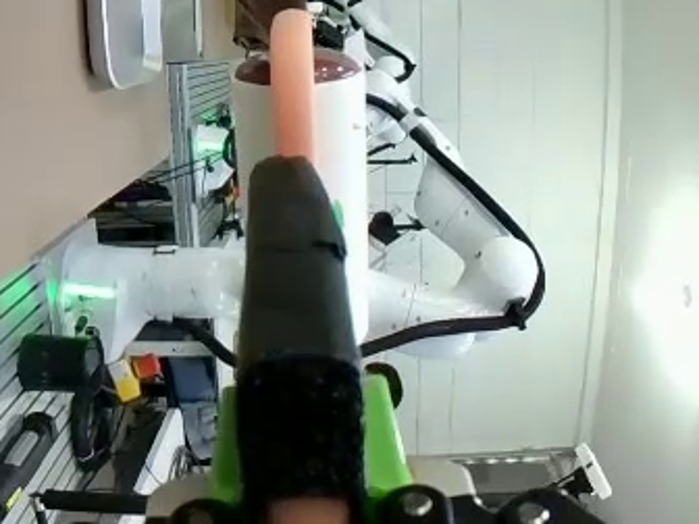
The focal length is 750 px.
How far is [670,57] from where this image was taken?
125.27 inches

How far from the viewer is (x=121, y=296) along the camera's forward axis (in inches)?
42.37

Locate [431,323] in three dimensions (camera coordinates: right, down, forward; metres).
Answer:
(0.118, 0.088, 1.070)

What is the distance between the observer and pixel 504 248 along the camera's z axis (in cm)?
113.3

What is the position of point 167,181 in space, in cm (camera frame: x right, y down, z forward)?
(-54.3, -23.8, 218.7)

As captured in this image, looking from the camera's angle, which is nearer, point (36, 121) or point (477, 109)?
point (36, 121)

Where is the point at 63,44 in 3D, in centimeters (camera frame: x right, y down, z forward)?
(-30.0, -22.8, 72.8)

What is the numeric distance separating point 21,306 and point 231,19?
1822mm

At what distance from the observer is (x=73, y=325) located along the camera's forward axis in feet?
3.491

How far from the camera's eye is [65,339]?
38.19 inches

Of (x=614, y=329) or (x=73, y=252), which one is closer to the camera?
(x=73, y=252)

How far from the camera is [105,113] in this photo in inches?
34.50

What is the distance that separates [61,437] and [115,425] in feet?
0.575

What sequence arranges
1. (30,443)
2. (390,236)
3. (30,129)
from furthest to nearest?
(390,236)
(30,443)
(30,129)

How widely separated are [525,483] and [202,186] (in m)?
3.248

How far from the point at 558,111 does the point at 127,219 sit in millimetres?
2585

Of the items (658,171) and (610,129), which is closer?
(658,171)

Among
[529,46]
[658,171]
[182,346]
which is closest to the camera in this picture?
[182,346]

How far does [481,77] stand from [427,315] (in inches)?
123.18

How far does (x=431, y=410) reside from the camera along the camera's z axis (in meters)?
4.640

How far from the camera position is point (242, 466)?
0.110 meters

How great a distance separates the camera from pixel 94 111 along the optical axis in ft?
2.763

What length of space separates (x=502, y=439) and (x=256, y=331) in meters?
4.851
